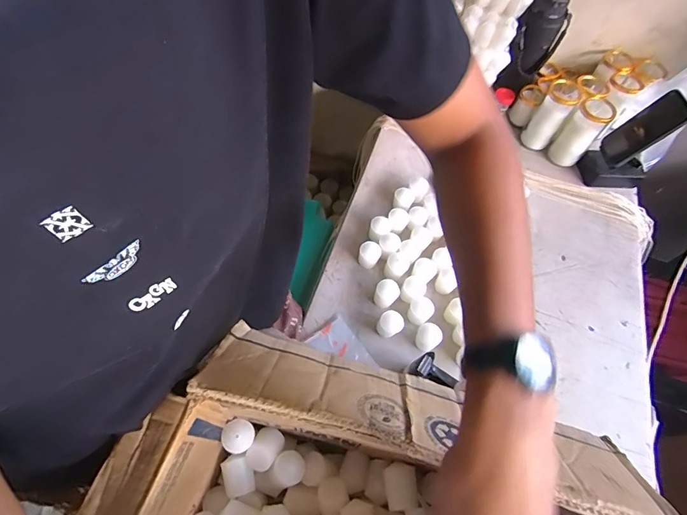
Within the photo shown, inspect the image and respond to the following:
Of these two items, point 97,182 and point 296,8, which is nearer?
point 97,182

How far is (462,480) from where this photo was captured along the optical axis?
0.725 ft

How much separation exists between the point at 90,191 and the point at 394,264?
565 mm

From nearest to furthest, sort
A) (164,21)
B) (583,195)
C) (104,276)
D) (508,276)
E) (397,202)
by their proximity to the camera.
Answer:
(164,21) < (104,276) < (508,276) < (397,202) < (583,195)

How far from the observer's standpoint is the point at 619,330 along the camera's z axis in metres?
0.736

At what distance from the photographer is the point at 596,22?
938mm

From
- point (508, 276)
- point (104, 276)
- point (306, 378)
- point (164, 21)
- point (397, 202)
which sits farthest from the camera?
point (397, 202)

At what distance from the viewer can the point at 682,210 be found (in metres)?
1.085

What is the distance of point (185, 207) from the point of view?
0.205 meters

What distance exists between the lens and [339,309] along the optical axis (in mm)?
691

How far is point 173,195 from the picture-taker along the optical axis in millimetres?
195

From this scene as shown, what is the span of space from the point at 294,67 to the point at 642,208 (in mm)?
960

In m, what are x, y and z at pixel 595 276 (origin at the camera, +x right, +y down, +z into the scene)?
(0.514, 0.038, 0.806)

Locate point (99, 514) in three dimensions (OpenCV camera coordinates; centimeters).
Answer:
(-19.4, 20.4, 31.4)

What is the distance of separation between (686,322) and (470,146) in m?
1.238

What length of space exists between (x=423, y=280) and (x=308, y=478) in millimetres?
361

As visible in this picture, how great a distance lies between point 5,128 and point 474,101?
28.7 cm

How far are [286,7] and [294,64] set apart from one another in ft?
0.105

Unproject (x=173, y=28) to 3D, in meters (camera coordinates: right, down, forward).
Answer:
(-0.069, -0.094, 0.162)

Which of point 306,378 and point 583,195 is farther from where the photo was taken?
point 583,195

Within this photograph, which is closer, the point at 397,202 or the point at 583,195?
the point at 397,202

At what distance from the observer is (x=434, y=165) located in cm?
34.4

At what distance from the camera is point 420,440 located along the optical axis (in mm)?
311
